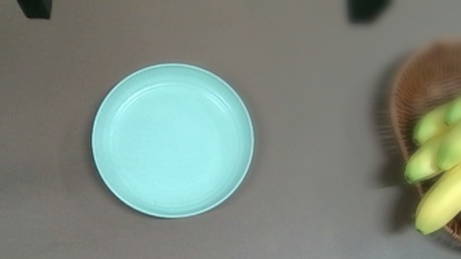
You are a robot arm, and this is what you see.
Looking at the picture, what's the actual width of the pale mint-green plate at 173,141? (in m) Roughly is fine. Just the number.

0.20

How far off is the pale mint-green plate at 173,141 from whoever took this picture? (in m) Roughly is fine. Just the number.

0.64

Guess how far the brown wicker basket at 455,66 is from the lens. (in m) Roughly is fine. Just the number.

0.65

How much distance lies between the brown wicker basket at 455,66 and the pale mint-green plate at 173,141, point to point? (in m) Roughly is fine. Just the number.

0.38

